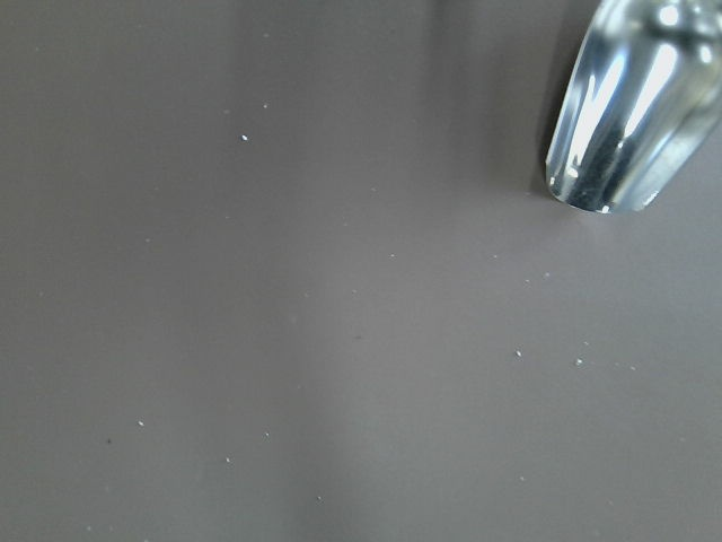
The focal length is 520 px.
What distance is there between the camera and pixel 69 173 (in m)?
0.328

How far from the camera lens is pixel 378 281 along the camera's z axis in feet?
1.111

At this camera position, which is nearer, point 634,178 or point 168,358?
point 634,178

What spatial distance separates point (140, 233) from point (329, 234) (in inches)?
4.75

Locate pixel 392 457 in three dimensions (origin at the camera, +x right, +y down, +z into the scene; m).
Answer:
(0.020, 0.127, 0.352)

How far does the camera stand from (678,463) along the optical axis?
1.169ft

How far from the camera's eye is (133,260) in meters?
0.334

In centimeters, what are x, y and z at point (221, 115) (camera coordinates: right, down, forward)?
(-8.8, -9.6, 32.5)

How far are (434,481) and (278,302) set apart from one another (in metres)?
0.162

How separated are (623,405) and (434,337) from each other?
5.38 inches

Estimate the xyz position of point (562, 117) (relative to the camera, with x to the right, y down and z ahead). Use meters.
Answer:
(0.116, -0.088, 0.304)

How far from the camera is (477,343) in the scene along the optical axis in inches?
13.56

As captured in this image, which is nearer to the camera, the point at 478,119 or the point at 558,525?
the point at 478,119

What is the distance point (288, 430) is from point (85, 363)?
14.0 centimetres

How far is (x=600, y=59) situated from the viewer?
0.958 feet

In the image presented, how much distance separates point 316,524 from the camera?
1.170 feet

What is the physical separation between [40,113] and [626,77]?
1.152ft

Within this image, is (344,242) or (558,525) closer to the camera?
(344,242)

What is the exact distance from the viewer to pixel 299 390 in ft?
1.134

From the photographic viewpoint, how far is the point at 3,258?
333 mm

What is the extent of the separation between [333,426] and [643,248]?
0.235 m
